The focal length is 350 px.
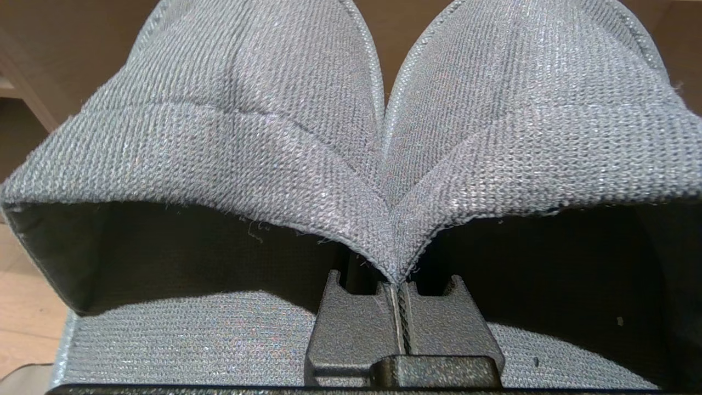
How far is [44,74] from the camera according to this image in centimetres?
59.9

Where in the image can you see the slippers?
[356, 142]

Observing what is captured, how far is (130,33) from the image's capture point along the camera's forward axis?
77.1 centimetres

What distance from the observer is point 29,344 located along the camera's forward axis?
715 mm

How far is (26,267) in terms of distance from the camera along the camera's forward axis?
828 millimetres

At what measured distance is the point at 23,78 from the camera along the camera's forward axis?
22.40 inches
